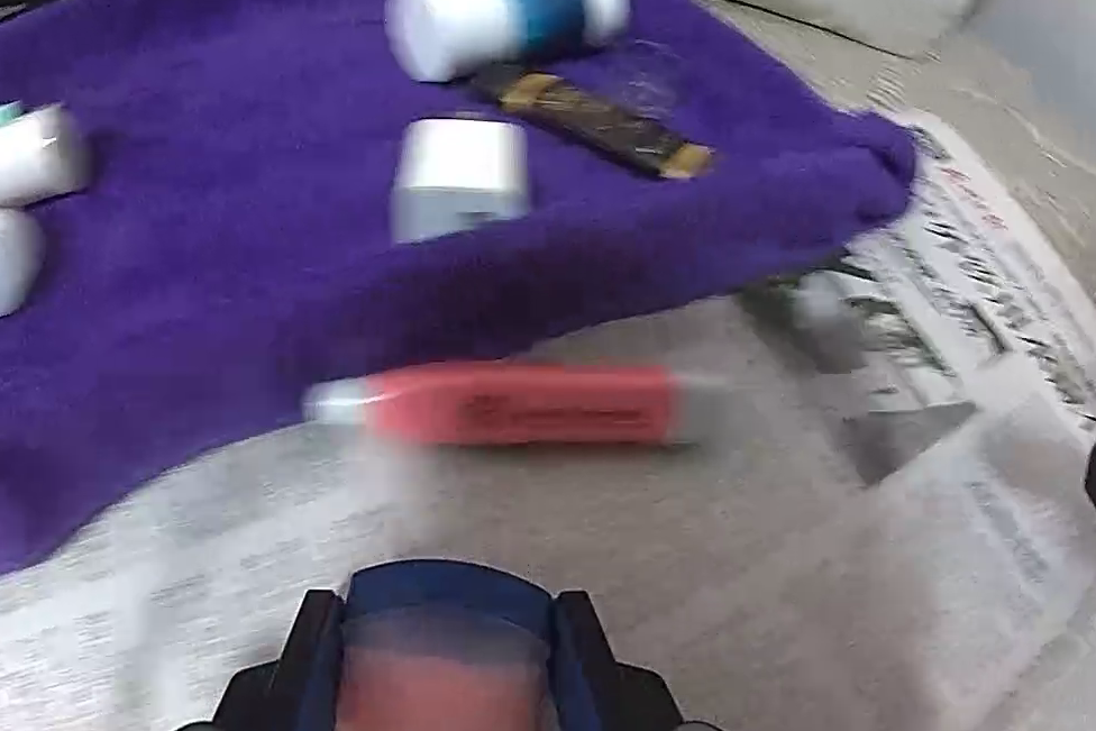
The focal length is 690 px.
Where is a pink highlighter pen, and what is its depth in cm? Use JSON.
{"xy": [513, 411], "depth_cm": 14.0}
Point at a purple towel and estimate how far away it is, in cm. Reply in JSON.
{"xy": [230, 240], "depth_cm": 17.3}
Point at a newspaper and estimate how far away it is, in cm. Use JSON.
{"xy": [1006, 508], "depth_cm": 14.0}
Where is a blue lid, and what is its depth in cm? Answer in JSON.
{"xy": [437, 684], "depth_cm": 10.5}
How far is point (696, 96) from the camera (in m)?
0.207
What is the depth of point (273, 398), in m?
0.133
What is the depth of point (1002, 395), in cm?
16.0
